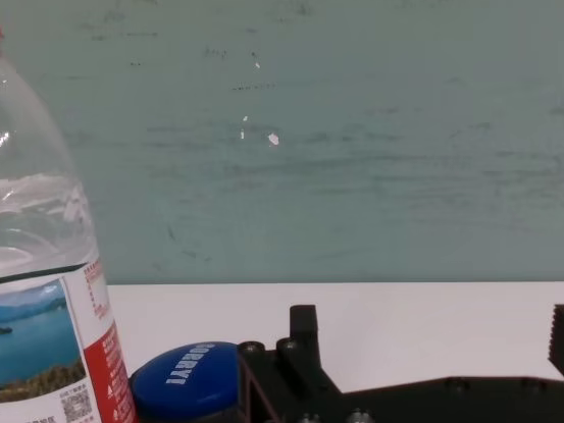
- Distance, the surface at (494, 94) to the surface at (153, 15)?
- 26.5 centimetres.
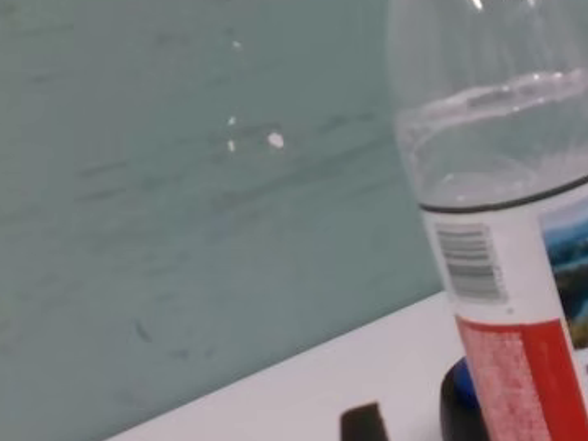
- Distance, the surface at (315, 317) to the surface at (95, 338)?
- 12.8 centimetres.
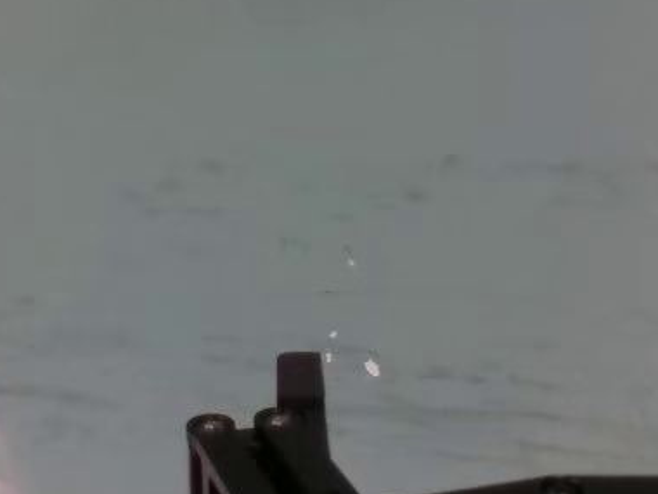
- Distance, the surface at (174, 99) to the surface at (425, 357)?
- 20.3 centimetres.
